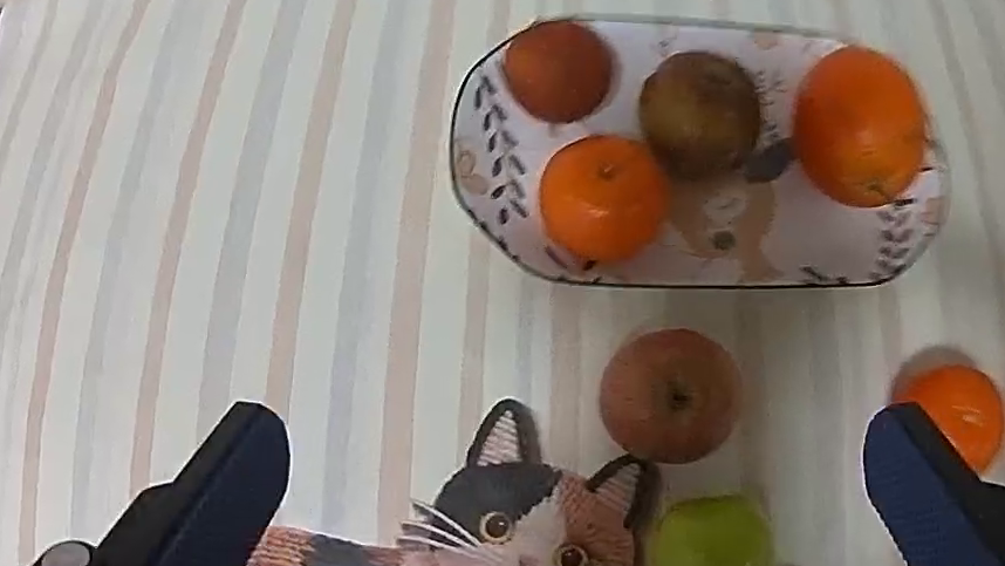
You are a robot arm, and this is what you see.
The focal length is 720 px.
Which sideways nudge to the large orange at (861,142) is the risky one with the red apple nearby, left or right from the camera's view?
Answer:
Left.
Pulling the red apple toward the side edge of the photo it's farthest from: right or left?
Answer:
Left.
If this image were projected onto a see-through screen, is the large orange at (861,142) on the right or left for viewers on the projector's side?
Answer:
Right.
Rejecting the object shown higher in the frame, which of the red apple or the large orange at (861,142) would be chosen?
Answer:
The red apple.
